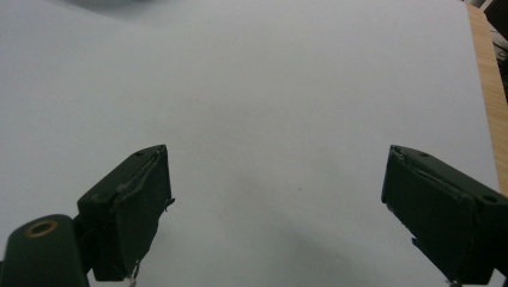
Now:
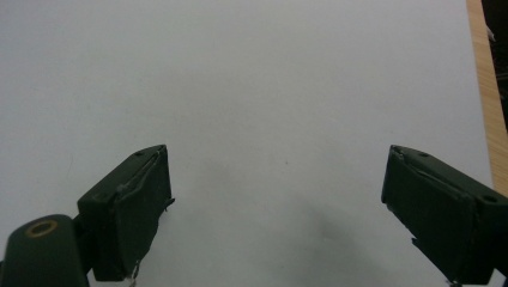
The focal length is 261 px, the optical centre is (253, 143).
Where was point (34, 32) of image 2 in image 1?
[82, 78]
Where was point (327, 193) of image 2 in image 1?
[337, 214]
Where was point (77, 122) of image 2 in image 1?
[117, 154]
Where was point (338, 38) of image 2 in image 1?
[345, 69]
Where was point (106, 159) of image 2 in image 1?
hidden
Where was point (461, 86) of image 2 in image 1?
[467, 109]
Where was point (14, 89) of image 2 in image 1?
[67, 126]
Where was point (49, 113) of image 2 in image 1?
[94, 146]
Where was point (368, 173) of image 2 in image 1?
[376, 196]
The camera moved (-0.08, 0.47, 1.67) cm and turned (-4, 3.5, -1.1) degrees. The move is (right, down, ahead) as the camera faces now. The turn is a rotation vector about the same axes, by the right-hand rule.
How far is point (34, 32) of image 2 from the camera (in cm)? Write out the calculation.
In image 1: (82, 78)
Lens distortion: small
With the camera's turn undone = (82, 78) rotated by (4, -3.5, 1.1) degrees = (56, 51)
Shift in x = 56 − 34 = 22 px
Pixels from centre = 56 − 253 = -197 px
Depth = (focal length × move right − pixels from centre × move ahead) / shift = (261 × (-0.08) − (-197) × 1.67) / 22 = (-20.88 − (-328.99)) / 22 = 308.11 / 22 = 14.0 cm
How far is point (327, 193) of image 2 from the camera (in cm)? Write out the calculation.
In image 1: (337, 214)
Lens distortion: small
With the camera's turn undone = (337, 214) rotated by (4, -3.5, 1.1) degrees = (317, 195)
Shift in x = 317 − 327 = -10 px
Pixels from centre = 317 − 253 = 64 px
Depth = (focal length × move right − pixels from centre × move ahead) / shift = (261 × (-0.08) − 64 × 1.67) / (-10) = (-20.88 − 106.88) / (-10) = -127.76 / (-10) = 12.8 cm
